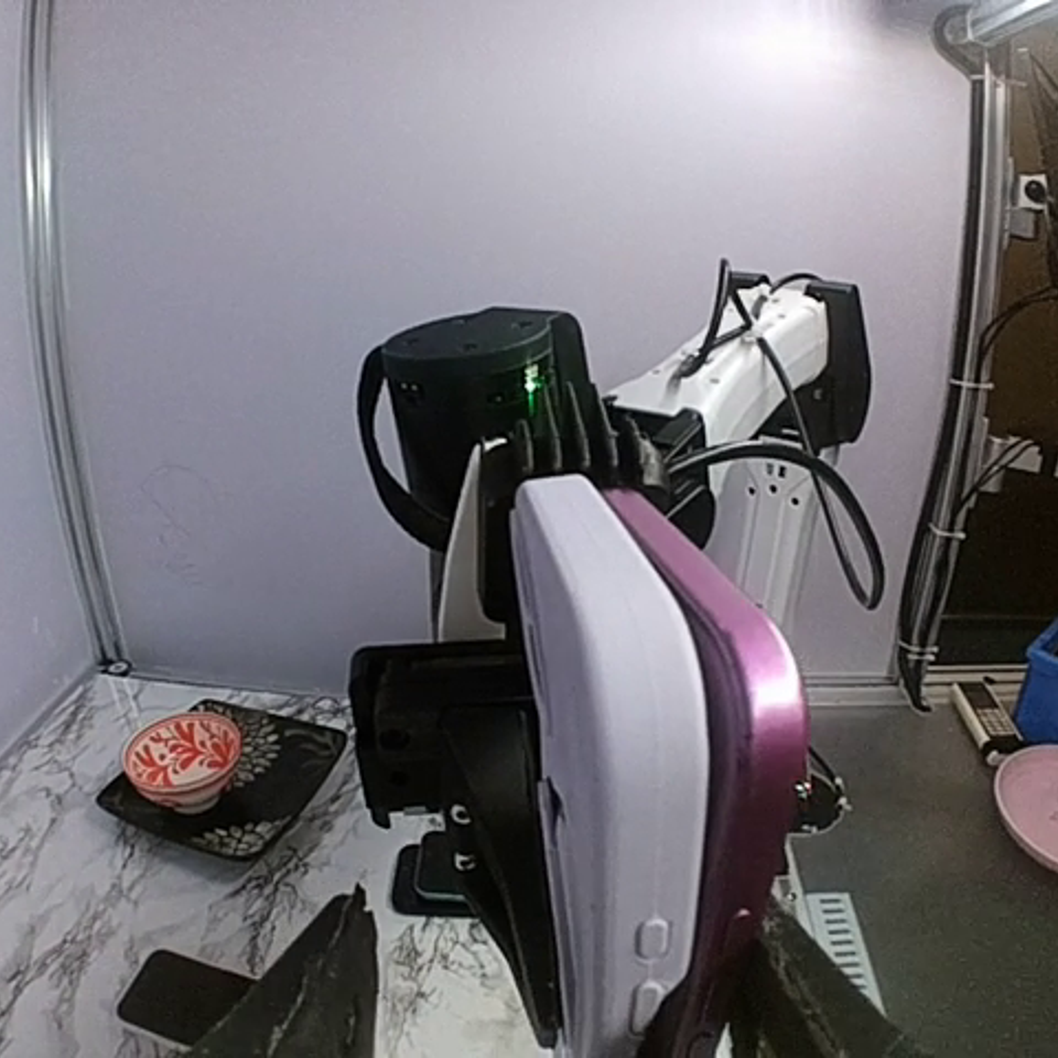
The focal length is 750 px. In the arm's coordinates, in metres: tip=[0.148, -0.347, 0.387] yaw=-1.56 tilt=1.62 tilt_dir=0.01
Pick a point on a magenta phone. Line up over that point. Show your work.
Magenta phone: at (757, 721)
Going straight down, the gripper lands at: (549, 930)
Offset right in the picture ≈ 0.021 m
Offset up in the picture ≈ -0.007 m (measured parallel to the ground, though from here the point appears above the landing spot)
Picture right, in the arm's axes = (cos(yaw), sin(yaw)) = (cos(-1.56), sin(-1.56)) = (0.011, -1.000)
Picture up, in the arm's axes = (-sin(yaw), cos(yaw)) = (1.000, 0.011)
Move = offset right × picture right + offset up × picture up = 0.021 × (0.011, -1.000) + (-0.007) × (1.000, 0.011) = (-0.007, -0.021) m
Target = tip + move = (0.148, -0.347) + (-0.007, -0.021) = (0.141, -0.368) m
Distance to move = √((-0.007)² + (-0.021)²) = 0.022 m
Lined up before the move (within 0.02 m)? 0.022 ≥ 0.02, so no
